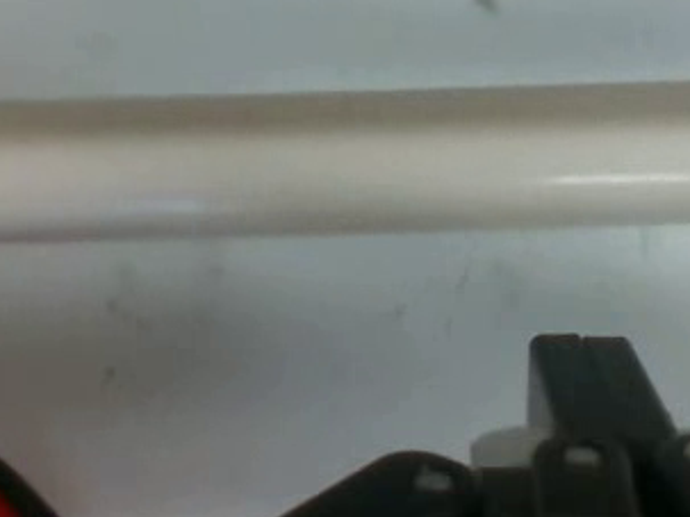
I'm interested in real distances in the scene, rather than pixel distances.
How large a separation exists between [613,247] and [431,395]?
5.4 centimetres

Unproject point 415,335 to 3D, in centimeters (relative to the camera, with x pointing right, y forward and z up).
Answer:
(1.6, 31.1, -1.7)

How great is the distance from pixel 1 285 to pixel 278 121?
0.140 m

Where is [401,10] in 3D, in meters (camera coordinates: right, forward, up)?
(0.014, 0.331, 0.060)

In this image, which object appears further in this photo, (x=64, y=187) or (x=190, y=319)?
(x=190, y=319)

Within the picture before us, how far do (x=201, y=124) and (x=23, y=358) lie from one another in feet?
0.453

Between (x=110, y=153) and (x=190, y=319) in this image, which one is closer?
(x=110, y=153)

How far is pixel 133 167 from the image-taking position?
0.623 feet

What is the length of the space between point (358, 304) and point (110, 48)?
0.087 m

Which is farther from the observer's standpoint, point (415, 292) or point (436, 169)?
point (415, 292)

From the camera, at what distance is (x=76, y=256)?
0.312 m

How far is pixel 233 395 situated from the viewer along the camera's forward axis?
312mm

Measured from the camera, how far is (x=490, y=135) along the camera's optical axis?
0.625ft

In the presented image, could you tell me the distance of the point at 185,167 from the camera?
19.0 cm

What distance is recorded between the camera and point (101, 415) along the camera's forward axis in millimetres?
313

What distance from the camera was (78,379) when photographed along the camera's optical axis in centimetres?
31.3

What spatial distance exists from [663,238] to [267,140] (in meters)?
0.149

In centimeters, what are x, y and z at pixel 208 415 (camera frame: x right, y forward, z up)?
(-3.1, 31.2, -3.5)

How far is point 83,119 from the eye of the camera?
0.632 ft

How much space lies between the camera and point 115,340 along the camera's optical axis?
313 millimetres

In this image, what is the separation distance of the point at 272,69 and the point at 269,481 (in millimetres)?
98
